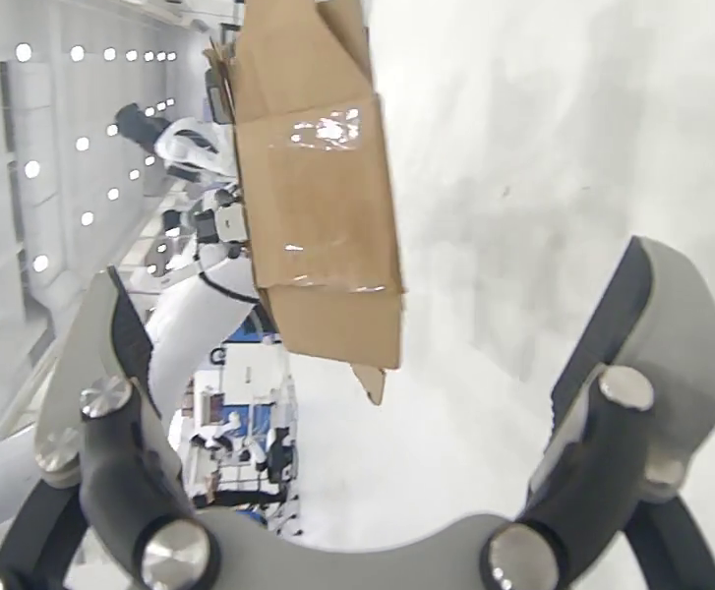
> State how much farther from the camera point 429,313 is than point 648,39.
Approximately 0.226 meters.
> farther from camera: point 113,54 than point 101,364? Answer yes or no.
Yes.
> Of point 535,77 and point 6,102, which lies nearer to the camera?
Point 535,77.
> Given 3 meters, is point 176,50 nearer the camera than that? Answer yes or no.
No.
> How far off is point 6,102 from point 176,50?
Approximately 2.206 meters.
